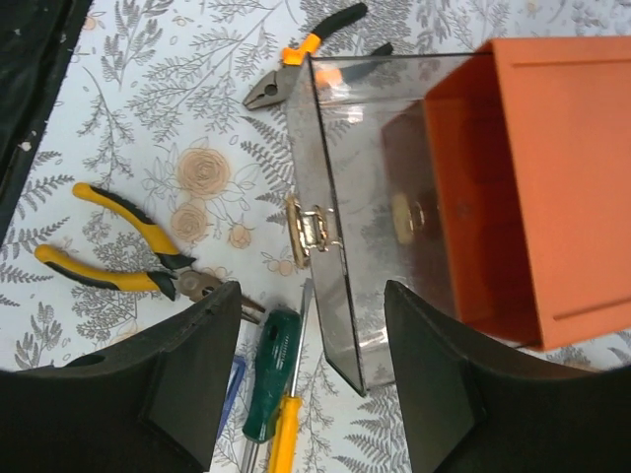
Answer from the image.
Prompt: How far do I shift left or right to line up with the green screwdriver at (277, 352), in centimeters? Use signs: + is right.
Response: -2.7

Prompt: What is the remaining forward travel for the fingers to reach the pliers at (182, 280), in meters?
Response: 0.078

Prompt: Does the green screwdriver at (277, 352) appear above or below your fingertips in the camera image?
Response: below

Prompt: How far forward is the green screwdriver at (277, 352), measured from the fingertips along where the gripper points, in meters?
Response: 0.038

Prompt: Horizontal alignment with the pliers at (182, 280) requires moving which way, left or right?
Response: left

